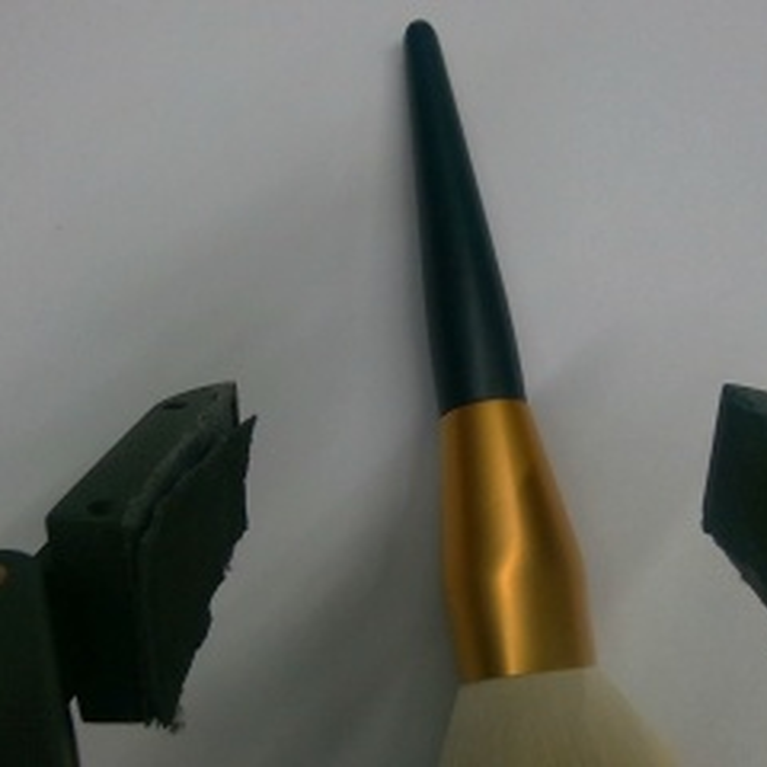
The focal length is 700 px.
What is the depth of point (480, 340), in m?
0.135
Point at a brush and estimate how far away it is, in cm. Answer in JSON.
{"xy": [544, 714], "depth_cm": 10.6}
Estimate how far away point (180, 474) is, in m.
0.078
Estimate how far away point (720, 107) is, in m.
0.173
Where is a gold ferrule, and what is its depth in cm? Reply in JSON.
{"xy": [512, 551], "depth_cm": 11.7}
